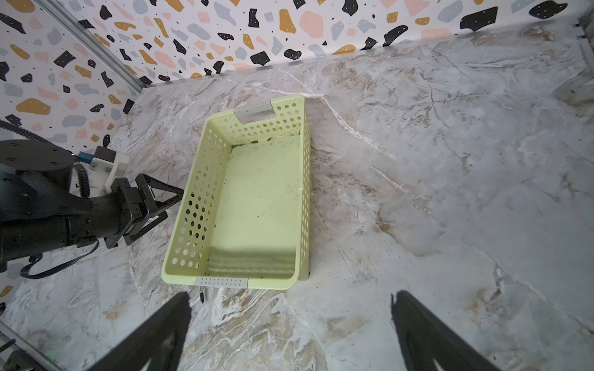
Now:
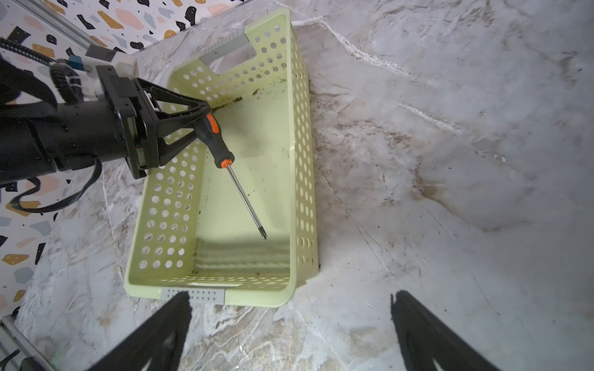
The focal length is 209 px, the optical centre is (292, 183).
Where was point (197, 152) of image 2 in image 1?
[218, 179]
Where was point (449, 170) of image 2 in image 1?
[398, 215]
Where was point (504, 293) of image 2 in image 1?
[423, 295]
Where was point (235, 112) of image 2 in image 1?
[251, 151]
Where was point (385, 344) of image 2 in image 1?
[350, 329]
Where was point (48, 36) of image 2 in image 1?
[89, 60]
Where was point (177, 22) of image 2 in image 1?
[205, 69]
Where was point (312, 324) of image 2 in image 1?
[301, 316]
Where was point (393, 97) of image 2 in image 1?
[367, 161]
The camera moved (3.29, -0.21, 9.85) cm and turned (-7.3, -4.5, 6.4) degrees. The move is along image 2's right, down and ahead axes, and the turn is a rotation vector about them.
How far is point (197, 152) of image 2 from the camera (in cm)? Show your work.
Match in image 1: (218, 179)
Lens distortion: small
Without the rotation = (218, 179) rotated by (7.3, 4.5, -6.4) degrees = (234, 160)
Shift in x = 234 − 197 = 37 px
Pixels from centre = 234 − 292 = -58 px
Depth = (focal length × move right − pixels from centre × move ahead) / shift = (209 × 3.29 − (-58) × 9.85) / 37 = (687.61 − (-571.3)) / 37 = 1258.91 / 37 = 34.0 cm
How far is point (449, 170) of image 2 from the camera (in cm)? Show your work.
Match in image 1: (398, 215)
Lens distortion: small
Without the rotation = (398, 215) rotated by (7.3, 4.5, -6.4) degrees = (420, 176)
Shift in x = 420 − 449 = -29 px
Pixels from centre = 420 − 292 = 128 px
Depth = (focal length × move right − pixels from centre × move ahead) / shift = (209 × 3.29 − 128 × 9.85) / (-29) = (687.61 − 1260.8) / (-29) = -573.19 / (-29) = 19.8 cm
